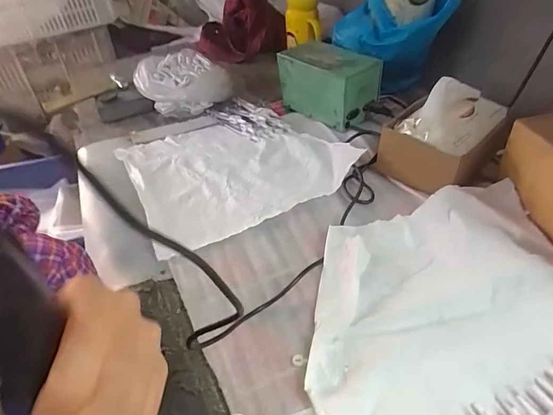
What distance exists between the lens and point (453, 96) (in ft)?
1.702

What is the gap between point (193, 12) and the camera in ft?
4.586

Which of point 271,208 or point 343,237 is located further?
point 271,208

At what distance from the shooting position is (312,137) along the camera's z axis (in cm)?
63.5

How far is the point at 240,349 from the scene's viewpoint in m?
0.371

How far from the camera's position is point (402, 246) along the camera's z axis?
0.453 meters

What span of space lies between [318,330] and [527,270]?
22.1 cm

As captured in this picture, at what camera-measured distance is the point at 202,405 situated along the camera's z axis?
32.3 cm

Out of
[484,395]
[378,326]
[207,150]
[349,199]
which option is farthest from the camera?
[207,150]

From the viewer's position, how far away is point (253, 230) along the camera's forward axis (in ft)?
1.595

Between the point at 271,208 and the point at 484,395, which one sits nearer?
the point at 484,395

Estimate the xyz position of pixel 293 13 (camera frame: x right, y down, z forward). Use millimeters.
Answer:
(36, -422, 864)

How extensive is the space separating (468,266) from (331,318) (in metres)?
0.157

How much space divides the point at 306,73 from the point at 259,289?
0.381 metres

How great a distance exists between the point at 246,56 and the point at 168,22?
2.297 ft

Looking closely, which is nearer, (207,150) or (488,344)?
(488,344)

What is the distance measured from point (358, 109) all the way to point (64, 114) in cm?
93.3

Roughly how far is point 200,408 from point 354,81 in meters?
0.503

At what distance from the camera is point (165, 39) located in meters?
1.323

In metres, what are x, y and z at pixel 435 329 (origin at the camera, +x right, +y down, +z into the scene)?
(0.148, 0.114, 0.371)

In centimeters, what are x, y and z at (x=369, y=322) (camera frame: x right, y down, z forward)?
(8.8, 10.9, 37.8)

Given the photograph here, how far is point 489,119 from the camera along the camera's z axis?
20.67 inches

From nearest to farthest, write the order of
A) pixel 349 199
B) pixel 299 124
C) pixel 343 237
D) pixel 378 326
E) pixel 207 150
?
pixel 378 326
pixel 343 237
pixel 349 199
pixel 207 150
pixel 299 124
